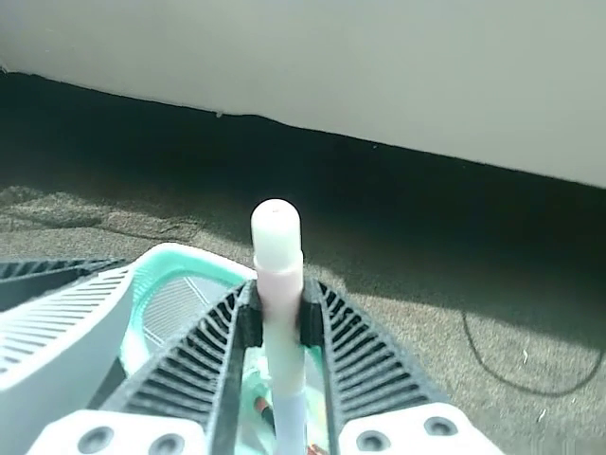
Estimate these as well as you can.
Pixel 277,125 and the white capped pen seen at 276,250 are 13.3 inches apart.
Seen from the camera, the white capped pen seen at 276,250 lies at a depth of 4.8 inches.
The distance from the camera to pixel 210,350 is 4.0 inches.
Looking through the camera, pixel 277,125 is about 17.4 inches away.
Along the camera's viewing axis, pixel 20,79 is 21.6 inches out.
The distance between the camera and pixel 363,154 comes out to 16.0 inches.
